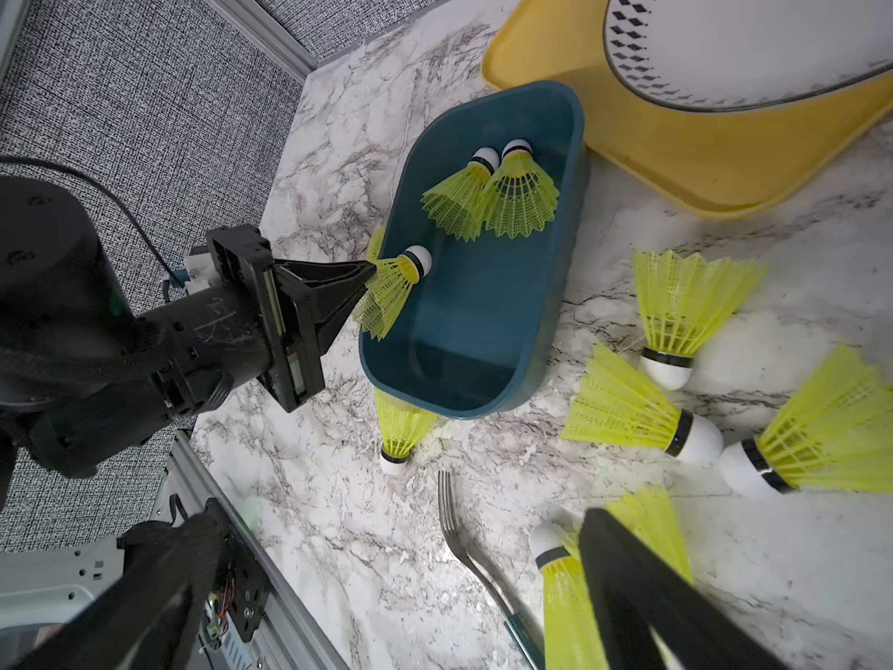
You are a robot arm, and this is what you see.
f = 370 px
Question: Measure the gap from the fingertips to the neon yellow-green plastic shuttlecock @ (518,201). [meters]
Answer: 0.294m

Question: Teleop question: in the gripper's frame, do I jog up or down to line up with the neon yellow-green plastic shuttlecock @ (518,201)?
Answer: up

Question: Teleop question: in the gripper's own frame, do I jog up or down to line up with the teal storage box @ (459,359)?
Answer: down

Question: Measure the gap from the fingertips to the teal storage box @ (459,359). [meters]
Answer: 0.259m

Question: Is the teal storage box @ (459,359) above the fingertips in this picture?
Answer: yes

